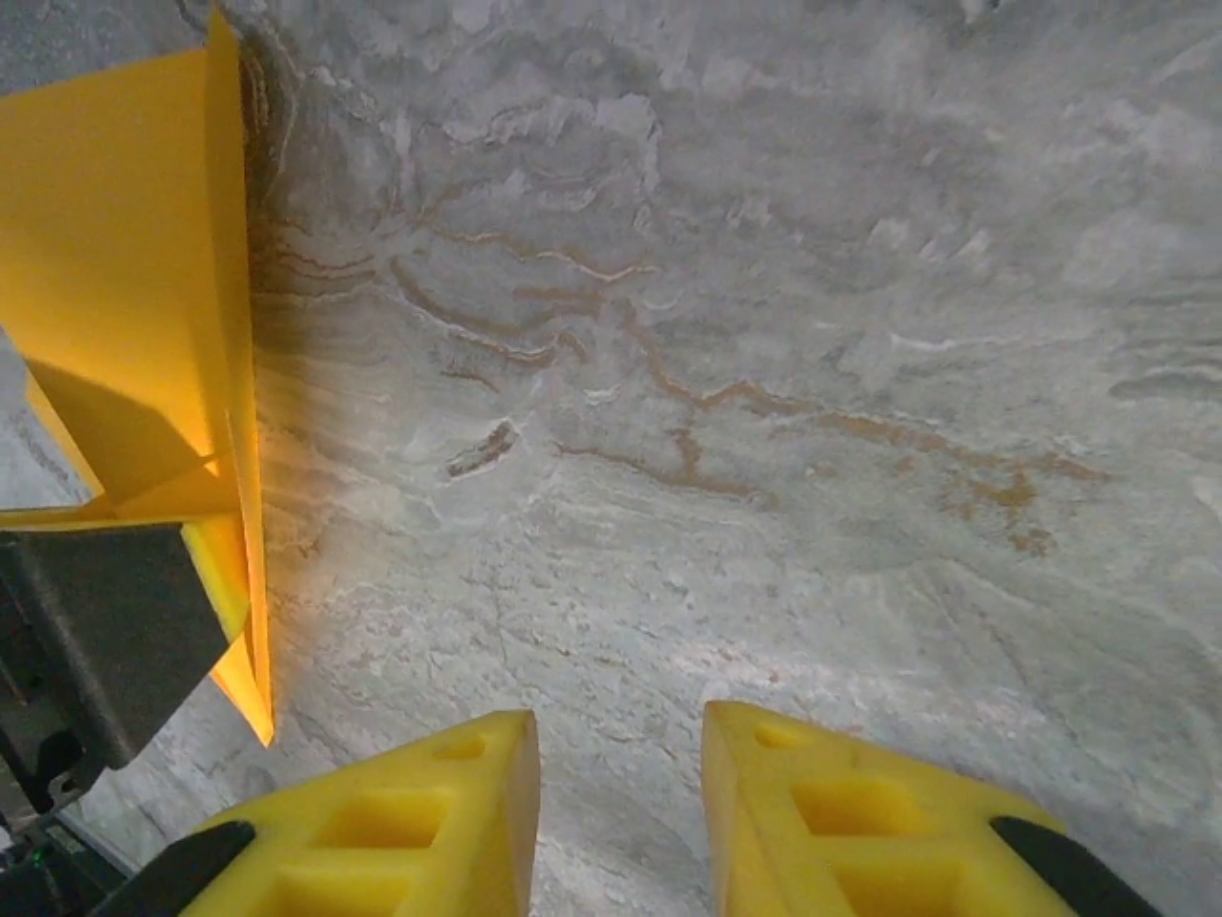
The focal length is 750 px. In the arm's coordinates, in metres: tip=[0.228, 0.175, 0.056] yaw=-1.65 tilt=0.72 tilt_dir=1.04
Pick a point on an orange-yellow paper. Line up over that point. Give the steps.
Orange-yellow paper: at (125, 304)
Where the gripper would land: (776, 636)
Offset right in the picture ≈ -0.187 m
Offset up in the picture ≈ 0.063 m
Picture right, in the arm's axes = (cos(yaw), sin(yaw)) = (cos(-1.65), sin(-1.65)) = (-0.079, -0.997)
Picture up, in the arm's axes = (-sin(yaw), cos(yaw)) = (0.997, -0.079)
Move = offset right × picture right + offset up × picture up = -0.187 × (-0.079, -0.997) + 0.063 × (0.997, -0.079) = (0.078, 0.181) m
New position = tip + move = (0.228, 0.175) + (0.078, 0.181) = (0.306, 0.356) m
Length of the move = √(0.078² + 0.181²) = 0.197 m
Lined up before moving (within 0.02 m)? 0.197 ≥ 0.02, so no
